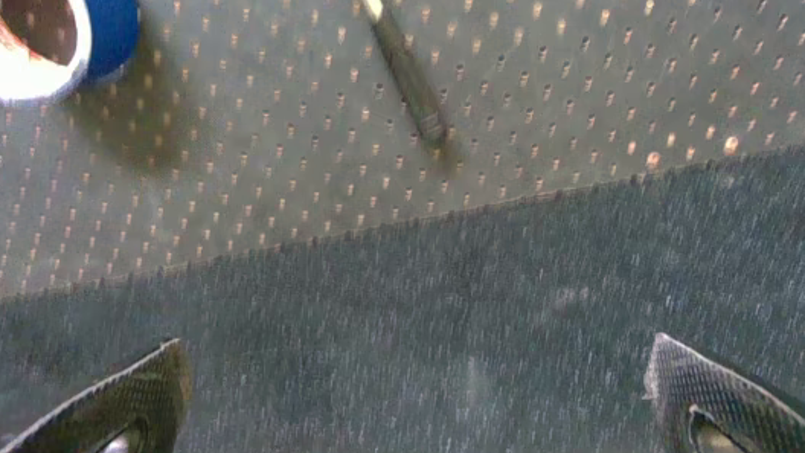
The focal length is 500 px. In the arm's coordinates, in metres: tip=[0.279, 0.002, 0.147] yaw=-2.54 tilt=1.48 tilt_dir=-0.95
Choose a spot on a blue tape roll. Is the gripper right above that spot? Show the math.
Blue tape roll: pixel (32, 3)
Where the gripper would land: below the image
Gap right in the image ≈ -0.222 m
Gap up in the image ≈ 0.234 m
Image right, in the arm's axes = (cos(yaw), sin(yaw)) = (cos(-2.54), sin(-2.54)) = (-0.824, -0.566)
Image up, in the arm's axes = (-sin(yaw), cos(yaw)) = (0.566, -0.824)
Move = gap right × image right + gap up × image up = -0.222 × (-0.824, -0.566) + 0.234 × (0.566, -0.824) = (0.315, -0.067) m
New position = tip + move = (0.279, 0.002) + (0.315, -0.067) = (0.594, -0.065) m
Distance to move = √(0.315² + (-0.067)²) = 0.322 m
Lined up (within 0.02 m)? 0.322 ≥ 0.02, so no
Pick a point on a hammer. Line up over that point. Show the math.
Hammer: pixel (388, 49)
Where the gripper would land: below the image
Gap right in the image ≈ -0.025 m
Gap up in the image ≈ 0.228 m
Image right, in the arm's axes = (cos(yaw), sin(yaw)) = (cos(-2.54), sin(-2.54)) = (-0.824, -0.566)
Image up, in the arm's axes = (-sin(yaw), cos(yaw)) = (0.566, -0.824)
Move = gap right × image right + gap up × image up = -0.025 × (-0.824, -0.566) + 0.228 × (0.566, -0.824) = (0.150, -0.174) m
New position = tip + move = (0.279, 0.002) + (0.150, -0.174) = (0.429, -0.172) m
Distance to move = √(0.150² + (-0.174)²) = 0.230 m
Lined up before the move (within 0.02 m)? 0.230 ≥ 0.02, so no
